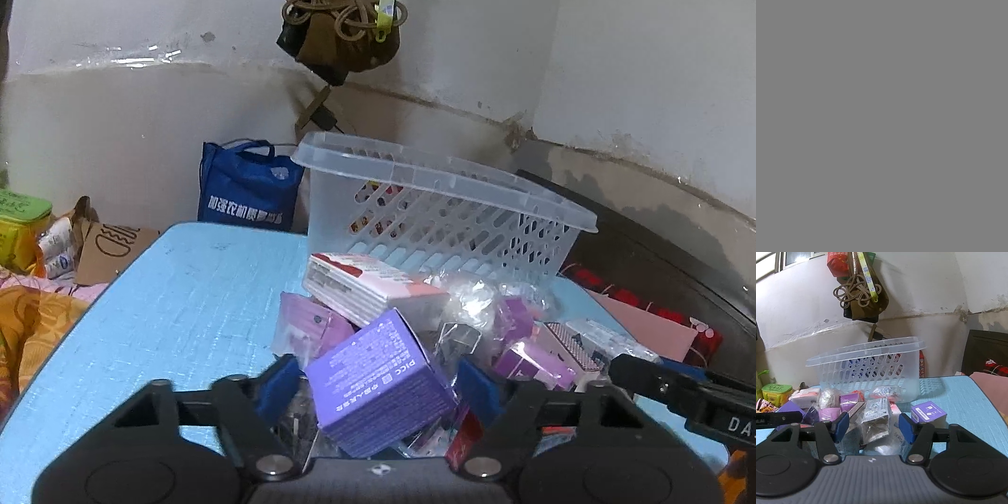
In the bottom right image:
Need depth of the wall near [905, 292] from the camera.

37.7 inches

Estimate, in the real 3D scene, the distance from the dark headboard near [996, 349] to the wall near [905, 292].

30.7 inches

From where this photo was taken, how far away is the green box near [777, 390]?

36.1 inches

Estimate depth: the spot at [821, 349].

39.8 inches

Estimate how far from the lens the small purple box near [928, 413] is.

7.7 inches

